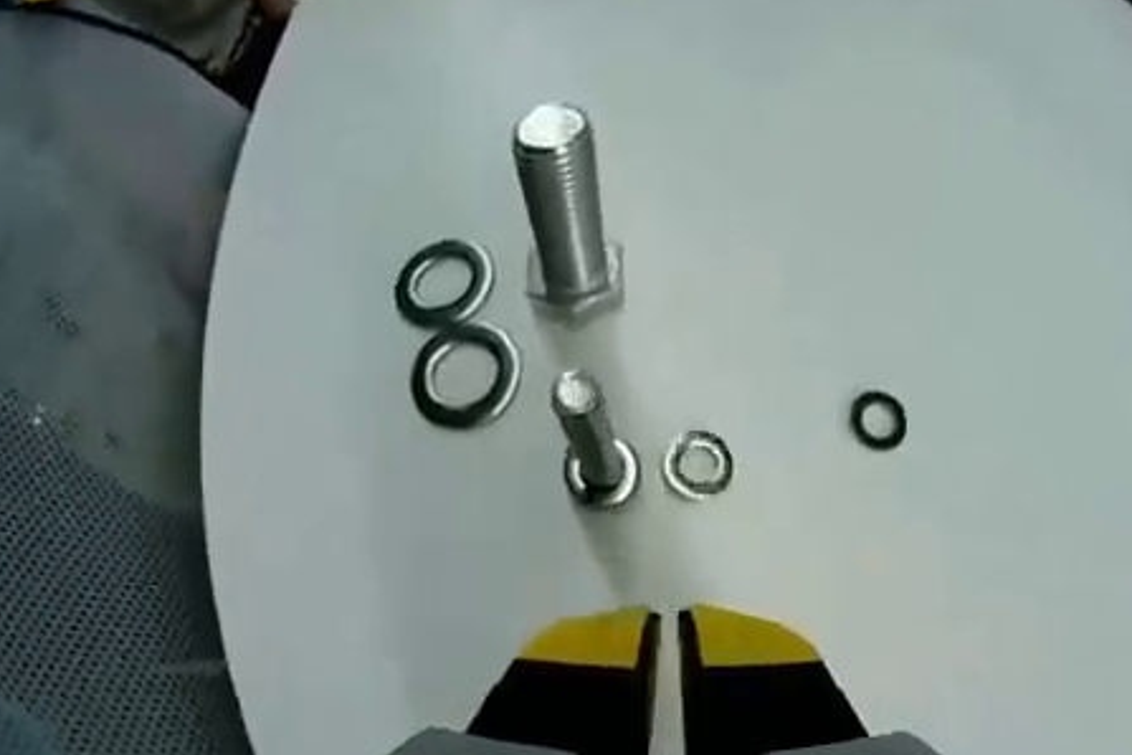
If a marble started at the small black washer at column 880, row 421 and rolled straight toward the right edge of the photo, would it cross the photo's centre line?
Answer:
No
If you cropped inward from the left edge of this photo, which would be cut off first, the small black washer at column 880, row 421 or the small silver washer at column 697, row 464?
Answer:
The small silver washer
